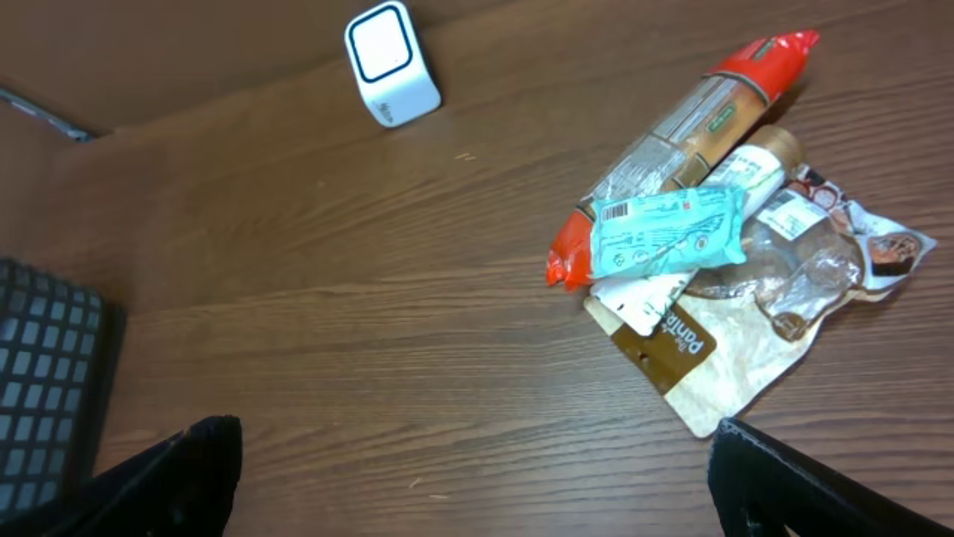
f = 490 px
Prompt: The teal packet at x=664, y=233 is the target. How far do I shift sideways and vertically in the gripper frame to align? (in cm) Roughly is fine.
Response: 16 centimeters to the right, 7 centimeters down

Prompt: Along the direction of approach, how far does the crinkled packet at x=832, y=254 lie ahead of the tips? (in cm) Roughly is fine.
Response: 27 centimeters

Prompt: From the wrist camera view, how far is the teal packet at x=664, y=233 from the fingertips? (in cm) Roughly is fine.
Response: 35 centimeters

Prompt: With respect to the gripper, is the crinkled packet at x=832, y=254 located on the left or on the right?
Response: right

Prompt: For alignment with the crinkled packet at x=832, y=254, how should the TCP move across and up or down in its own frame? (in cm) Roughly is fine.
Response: 28 centimeters to the right, 7 centimeters down

